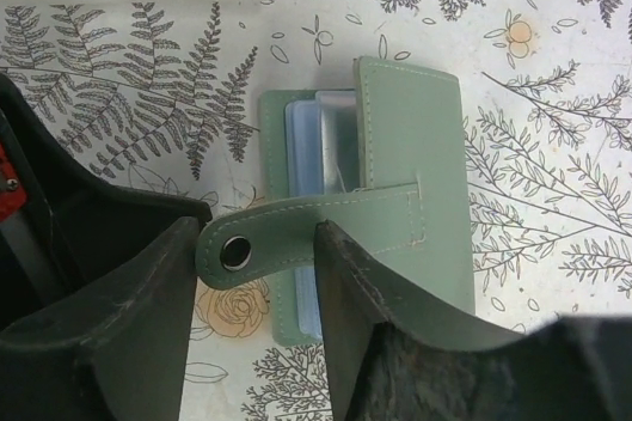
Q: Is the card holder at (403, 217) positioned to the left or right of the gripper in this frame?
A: right
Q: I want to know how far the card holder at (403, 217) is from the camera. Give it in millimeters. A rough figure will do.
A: 171 mm
